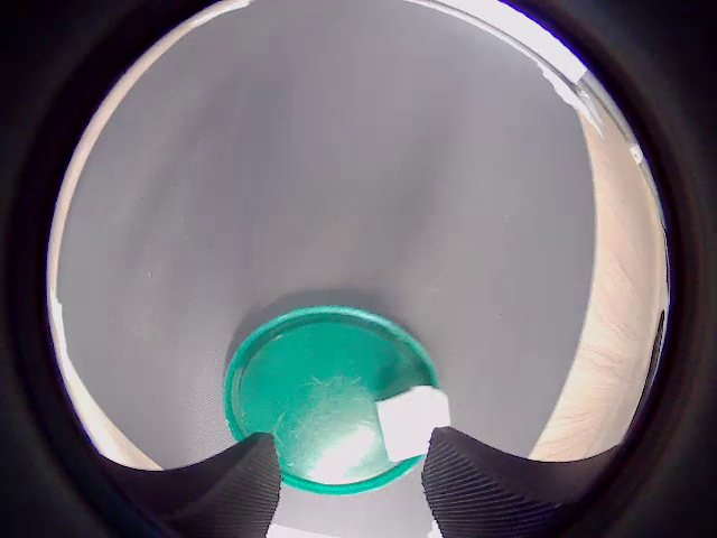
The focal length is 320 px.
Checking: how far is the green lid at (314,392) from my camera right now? approx. 111 mm
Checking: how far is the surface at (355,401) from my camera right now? approx. 112 mm
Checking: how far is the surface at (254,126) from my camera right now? approx. 114 mm
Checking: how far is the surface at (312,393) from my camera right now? approx. 111 mm
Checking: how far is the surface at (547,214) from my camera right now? approx. 129 mm
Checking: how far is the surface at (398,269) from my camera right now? approx. 118 mm
